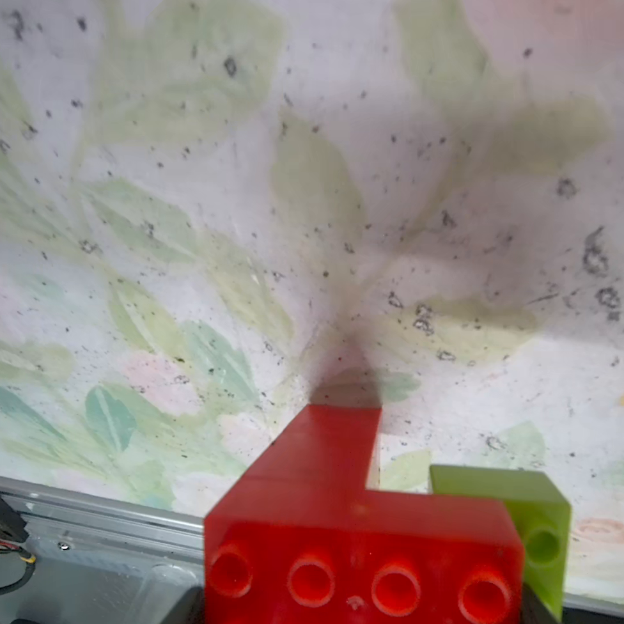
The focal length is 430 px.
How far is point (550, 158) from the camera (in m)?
0.105
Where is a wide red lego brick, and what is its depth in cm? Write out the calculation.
Pixel: (364, 587)
Endpoints: (205, 535), (521, 567)
Apparent size = √((521 - 205)² + (567 - 535)²) = 318 px
Actual size ≈ 6.2 cm
Distance from the camera = focal length × actual size / apparent size = 430 × 6.2 / 318 = 8.4 cm
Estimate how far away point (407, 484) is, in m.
0.217
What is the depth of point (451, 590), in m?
0.082
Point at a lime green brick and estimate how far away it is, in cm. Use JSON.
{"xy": [538, 509], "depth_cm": 10.9}
